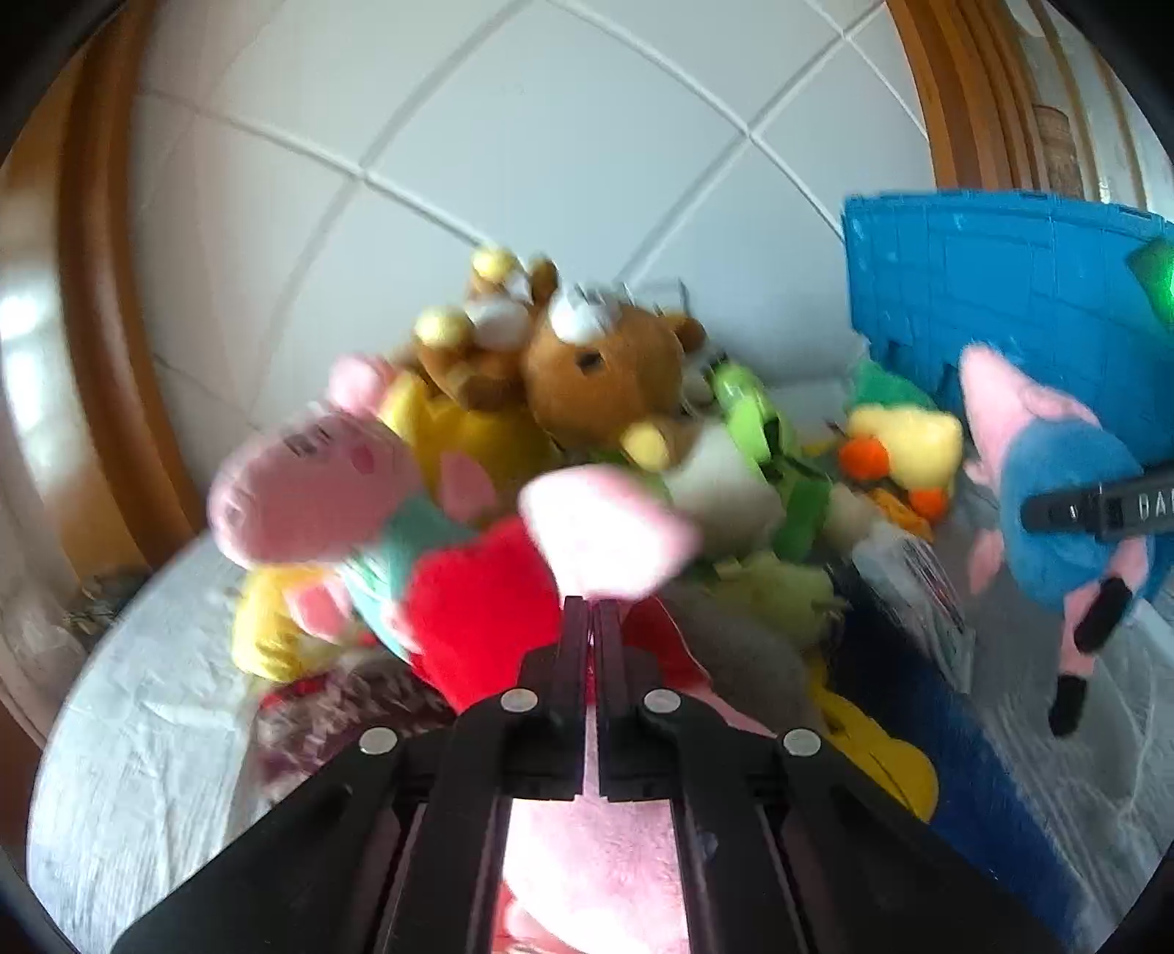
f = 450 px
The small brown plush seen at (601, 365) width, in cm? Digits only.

10.7

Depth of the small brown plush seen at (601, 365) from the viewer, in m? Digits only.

0.263

